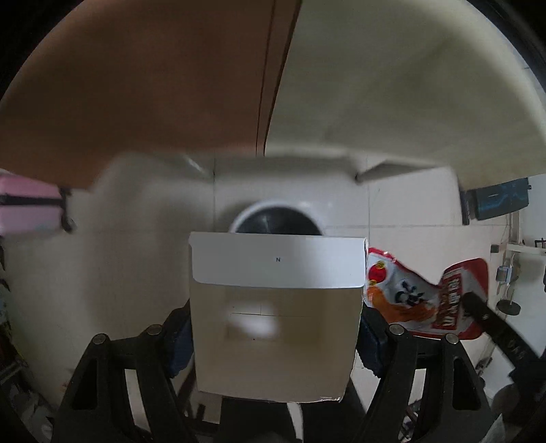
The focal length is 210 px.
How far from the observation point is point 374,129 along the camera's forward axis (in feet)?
0.65

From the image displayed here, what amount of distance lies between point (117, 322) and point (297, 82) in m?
1.12

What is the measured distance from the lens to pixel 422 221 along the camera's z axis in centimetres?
81.8

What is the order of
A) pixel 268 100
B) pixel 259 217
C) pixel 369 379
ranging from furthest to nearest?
pixel 369 379
pixel 259 217
pixel 268 100

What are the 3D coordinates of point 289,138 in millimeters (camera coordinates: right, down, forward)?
(18, -114, 237)

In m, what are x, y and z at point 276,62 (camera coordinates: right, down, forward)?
(0.001, -0.109, 0.103)

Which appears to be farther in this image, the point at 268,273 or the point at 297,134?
the point at 297,134

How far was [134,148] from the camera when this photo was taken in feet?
0.67

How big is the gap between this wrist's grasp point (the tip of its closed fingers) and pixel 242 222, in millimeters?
389

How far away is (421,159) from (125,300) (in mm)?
1112

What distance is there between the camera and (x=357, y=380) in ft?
2.76

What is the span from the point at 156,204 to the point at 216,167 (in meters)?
0.28

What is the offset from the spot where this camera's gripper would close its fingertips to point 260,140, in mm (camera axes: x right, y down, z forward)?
(-17, -147, 111)

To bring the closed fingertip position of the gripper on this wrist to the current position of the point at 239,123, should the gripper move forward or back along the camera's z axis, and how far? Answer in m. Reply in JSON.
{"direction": "forward", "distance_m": 0.061}

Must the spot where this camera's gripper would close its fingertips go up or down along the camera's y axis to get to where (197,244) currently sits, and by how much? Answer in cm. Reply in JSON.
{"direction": "up", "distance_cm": 3.0}

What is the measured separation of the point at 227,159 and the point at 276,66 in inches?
26.83

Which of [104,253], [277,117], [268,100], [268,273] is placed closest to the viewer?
[268,273]

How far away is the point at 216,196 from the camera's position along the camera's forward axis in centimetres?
74.5

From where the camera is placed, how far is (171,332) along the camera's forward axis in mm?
73

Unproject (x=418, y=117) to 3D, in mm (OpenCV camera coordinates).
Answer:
(145, -115, 151)

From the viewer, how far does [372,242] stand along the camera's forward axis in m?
0.80

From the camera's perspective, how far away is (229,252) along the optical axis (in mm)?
79

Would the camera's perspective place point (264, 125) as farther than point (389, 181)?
No

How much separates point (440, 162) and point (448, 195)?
85.8cm

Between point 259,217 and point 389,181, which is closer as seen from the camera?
point 259,217

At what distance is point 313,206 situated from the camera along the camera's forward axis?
773 mm

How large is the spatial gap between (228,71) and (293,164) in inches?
26.59
